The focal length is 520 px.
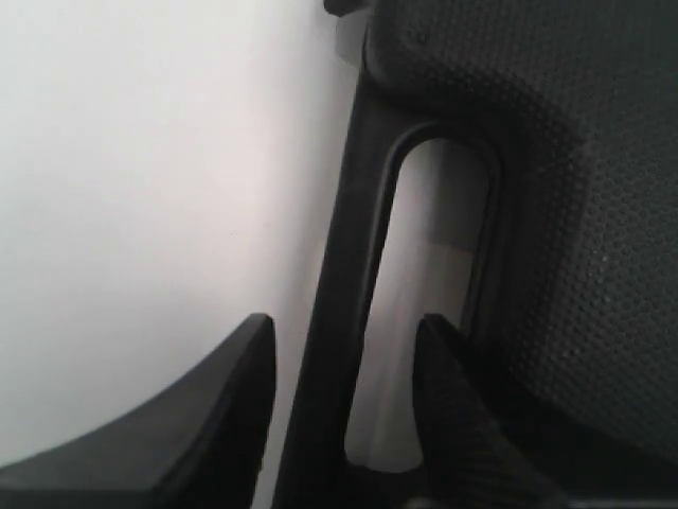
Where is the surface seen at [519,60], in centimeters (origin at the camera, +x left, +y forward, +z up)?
(-3.4, 10.0, 3.3)

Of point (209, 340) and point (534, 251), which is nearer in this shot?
point (534, 251)

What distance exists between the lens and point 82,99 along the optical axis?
0.166m

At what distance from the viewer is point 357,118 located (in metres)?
0.124

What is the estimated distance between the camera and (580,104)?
99 millimetres

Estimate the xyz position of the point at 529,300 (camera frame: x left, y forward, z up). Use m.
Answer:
(-0.038, 0.103, -0.013)

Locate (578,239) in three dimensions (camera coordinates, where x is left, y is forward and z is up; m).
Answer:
(-0.045, 0.099, -0.001)

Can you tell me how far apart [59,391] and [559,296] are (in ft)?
0.499

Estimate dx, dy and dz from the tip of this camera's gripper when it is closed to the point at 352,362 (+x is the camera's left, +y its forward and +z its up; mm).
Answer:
(-2, 4, 3)

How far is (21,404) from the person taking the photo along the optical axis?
0.554 feet

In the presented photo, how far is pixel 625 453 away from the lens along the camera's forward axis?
6.1 cm

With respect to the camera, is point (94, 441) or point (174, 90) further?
point (174, 90)

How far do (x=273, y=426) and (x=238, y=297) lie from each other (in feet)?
0.136

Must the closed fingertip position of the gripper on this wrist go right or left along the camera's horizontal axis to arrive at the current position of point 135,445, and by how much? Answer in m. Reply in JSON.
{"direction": "left", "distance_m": 0.027}

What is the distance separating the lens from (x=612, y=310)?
0.098 metres

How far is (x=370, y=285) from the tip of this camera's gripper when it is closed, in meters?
0.023

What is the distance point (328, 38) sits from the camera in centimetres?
15.9

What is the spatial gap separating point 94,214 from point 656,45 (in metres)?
0.155

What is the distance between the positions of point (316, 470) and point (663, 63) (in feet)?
0.371

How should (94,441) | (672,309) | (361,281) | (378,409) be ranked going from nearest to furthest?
(94,441)
(672,309)
(361,281)
(378,409)

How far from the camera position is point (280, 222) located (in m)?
0.161

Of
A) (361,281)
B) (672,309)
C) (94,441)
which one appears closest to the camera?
(94,441)

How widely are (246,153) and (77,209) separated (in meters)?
0.057

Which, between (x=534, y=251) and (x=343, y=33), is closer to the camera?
(x=534, y=251)

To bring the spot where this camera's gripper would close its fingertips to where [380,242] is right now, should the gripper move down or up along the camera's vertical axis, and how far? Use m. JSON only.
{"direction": "up", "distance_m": 0.032}

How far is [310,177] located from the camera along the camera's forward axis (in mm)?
160

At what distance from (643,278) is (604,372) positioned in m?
0.019
